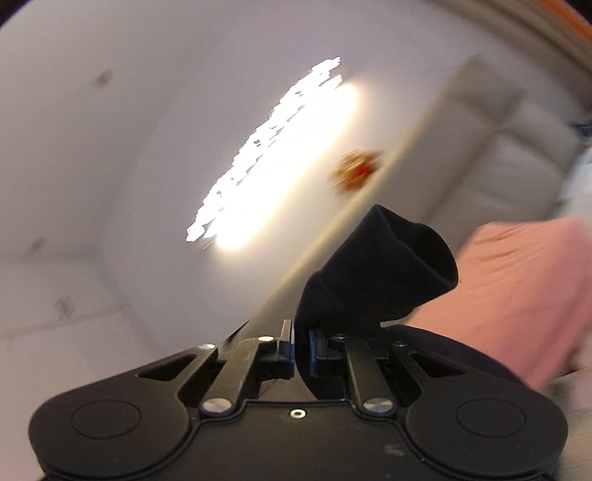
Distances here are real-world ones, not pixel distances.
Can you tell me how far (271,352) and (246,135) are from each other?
1267mm

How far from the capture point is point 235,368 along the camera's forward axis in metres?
0.074

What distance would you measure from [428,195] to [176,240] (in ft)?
4.085

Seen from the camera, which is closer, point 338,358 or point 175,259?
point 338,358

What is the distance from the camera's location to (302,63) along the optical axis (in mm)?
1079

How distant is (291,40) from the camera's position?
42.66 inches

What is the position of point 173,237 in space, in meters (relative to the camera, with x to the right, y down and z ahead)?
(-0.707, -0.100, 1.394)

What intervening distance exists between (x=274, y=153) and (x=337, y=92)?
397 mm

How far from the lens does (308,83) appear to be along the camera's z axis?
3.524 feet

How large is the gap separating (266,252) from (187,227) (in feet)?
1.583

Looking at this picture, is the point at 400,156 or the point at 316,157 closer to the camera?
the point at 400,156

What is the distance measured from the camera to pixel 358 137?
3.349ft

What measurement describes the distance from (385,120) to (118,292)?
194.3 centimetres

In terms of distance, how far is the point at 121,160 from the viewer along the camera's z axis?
4.589ft

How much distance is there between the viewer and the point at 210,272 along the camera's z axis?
53.13 inches

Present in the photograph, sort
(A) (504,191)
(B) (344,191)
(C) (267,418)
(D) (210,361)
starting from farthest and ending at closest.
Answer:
(B) (344,191), (A) (504,191), (D) (210,361), (C) (267,418)

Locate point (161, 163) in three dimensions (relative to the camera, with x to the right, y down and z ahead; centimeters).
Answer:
(-80.9, -53.5, 137.4)

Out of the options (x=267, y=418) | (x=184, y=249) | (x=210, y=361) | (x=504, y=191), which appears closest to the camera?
(x=267, y=418)

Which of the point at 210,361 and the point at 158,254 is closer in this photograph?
the point at 210,361

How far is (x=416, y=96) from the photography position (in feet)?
2.977

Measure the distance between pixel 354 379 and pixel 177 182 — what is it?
1519mm

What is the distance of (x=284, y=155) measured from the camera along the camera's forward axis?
3.770ft

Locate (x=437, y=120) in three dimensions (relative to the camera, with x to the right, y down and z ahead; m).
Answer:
(0.479, -0.478, 0.799)
